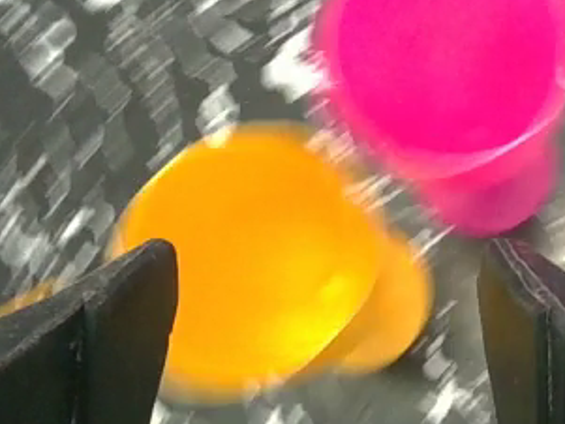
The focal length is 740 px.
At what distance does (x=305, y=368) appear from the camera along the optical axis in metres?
0.223

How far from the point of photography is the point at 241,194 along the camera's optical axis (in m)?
0.246

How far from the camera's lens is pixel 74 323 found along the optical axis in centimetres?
10.0

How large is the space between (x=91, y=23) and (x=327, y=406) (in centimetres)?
28.0

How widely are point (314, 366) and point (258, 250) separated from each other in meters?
0.044

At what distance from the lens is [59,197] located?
46.2 cm

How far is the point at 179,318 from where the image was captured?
24.4cm

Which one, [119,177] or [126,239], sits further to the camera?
[119,177]

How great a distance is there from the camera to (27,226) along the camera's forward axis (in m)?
0.465

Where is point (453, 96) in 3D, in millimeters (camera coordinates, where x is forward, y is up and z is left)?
(261, 42, -62)

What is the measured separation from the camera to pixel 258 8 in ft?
1.453

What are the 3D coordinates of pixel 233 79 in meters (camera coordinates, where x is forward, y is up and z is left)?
(0.439, 0.078, 0.028)

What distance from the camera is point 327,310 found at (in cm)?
22.9

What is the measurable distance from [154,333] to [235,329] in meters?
0.106

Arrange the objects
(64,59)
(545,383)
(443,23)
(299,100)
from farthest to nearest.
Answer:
(64,59), (299,100), (443,23), (545,383)

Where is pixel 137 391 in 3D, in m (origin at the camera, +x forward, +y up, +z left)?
(0.126, -0.029, 0.023)

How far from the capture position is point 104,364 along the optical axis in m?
0.108

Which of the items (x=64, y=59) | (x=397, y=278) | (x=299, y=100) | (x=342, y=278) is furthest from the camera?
(x=64, y=59)

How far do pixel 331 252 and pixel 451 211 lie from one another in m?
0.132

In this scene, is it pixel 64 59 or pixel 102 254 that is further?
pixel 64 59

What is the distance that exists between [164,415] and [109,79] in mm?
203

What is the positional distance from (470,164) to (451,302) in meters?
0.169

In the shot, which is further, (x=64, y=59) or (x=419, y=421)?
(x=64, y=59)
